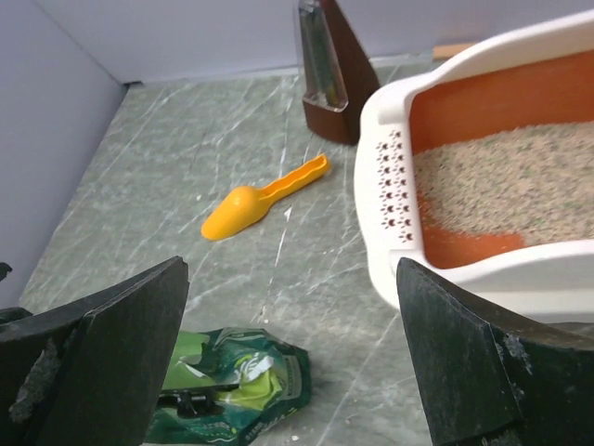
Question: distance from camera to the black clip at [192, 401]?
Answer: ~27.1 cm

Question: how much further does the gripper need to advance to be level with the crinkly green bag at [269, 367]
Answer: ~1.5 cm

Question: Is the gap between the fingertips and the scoop smaller than 90 cm? Write 1 for yes and 0 for no.
Answer: 1

Question: Are my fingertips within 87 cm of the brown metronome? Write 1 for yes and 0 for no.
Answer: 1

